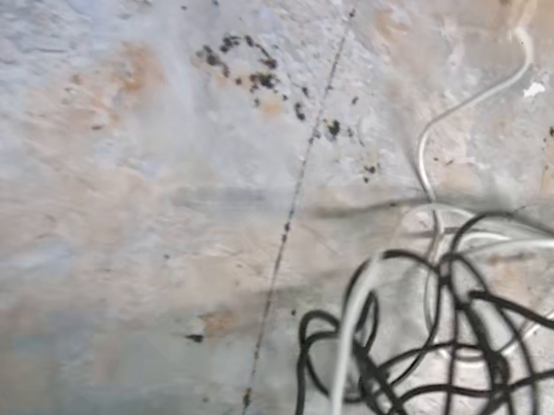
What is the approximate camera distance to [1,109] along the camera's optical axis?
0.14 meters

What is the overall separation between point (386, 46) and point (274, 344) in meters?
0.10

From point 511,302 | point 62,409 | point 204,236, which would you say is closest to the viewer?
point 62,409

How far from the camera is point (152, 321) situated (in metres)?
0.13

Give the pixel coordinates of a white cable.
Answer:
(335, 401)

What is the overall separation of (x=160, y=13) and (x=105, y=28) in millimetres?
14

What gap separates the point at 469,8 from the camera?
0.19 m

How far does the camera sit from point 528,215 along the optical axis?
0.17 meters

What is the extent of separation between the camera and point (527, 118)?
0.18 metres

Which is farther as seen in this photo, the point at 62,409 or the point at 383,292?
the point at 383,292

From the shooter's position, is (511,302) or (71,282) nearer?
(71,282)

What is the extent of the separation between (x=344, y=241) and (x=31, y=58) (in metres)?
0.09

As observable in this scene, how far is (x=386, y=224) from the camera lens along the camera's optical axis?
0.16 metres

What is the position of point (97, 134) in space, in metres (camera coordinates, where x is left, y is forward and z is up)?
(0.041, 0.142, 0.015)

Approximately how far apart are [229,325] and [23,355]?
4.5 cm

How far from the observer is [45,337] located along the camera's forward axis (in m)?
0.12

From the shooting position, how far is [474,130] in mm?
176

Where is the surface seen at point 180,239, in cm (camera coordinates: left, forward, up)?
(2.3, 13.9, -0.9)
